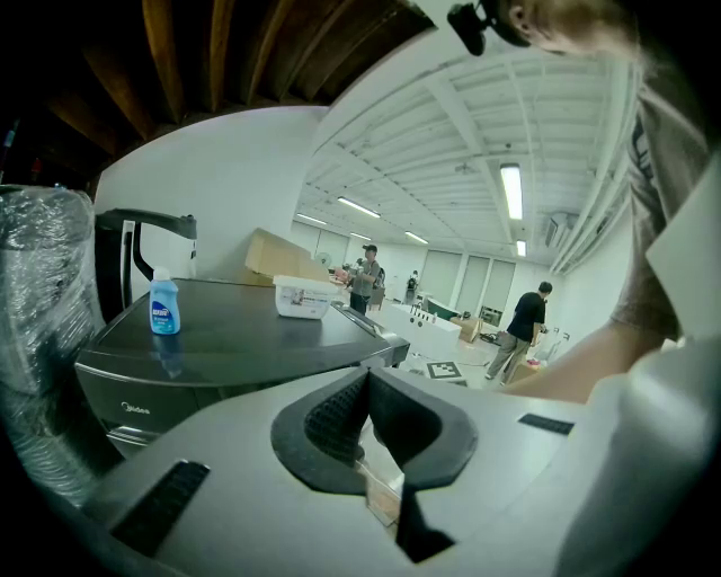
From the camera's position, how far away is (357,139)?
1847 mm

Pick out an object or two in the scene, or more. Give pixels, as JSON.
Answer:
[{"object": "white cap", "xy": [162, 274]}]

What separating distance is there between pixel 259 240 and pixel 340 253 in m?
4.707

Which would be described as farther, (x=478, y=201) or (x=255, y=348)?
(x=478, y=201)

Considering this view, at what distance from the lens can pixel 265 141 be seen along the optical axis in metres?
1.086

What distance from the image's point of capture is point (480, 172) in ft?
5.766

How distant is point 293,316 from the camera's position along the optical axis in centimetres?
42.3

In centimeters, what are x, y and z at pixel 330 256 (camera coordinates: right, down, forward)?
(-108.9, -101.0, 560.7)

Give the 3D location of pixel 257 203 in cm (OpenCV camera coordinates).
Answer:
(-93.5, -73.6, 127.8)

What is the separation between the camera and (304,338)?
1.110 feet

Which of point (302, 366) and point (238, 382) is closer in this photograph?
point (238, 382)

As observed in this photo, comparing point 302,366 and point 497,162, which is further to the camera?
point 497,162

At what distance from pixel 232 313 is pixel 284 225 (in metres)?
1.640

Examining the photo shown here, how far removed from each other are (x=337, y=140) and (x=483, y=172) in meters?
1.945

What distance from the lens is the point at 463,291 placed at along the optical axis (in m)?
4.473

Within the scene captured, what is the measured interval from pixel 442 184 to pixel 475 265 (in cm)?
291.5

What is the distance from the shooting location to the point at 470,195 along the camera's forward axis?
94.62 inches

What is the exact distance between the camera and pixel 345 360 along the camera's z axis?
297 millimetres
